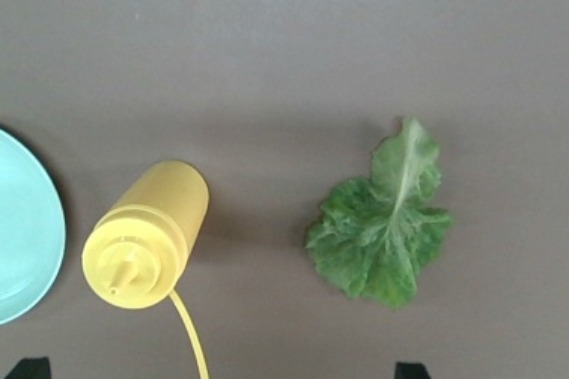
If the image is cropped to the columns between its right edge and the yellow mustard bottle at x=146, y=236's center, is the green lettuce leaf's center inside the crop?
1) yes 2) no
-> 1
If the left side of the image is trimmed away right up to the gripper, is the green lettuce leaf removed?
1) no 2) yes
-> 1
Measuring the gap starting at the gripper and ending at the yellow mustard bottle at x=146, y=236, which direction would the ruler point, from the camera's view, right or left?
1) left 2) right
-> 1
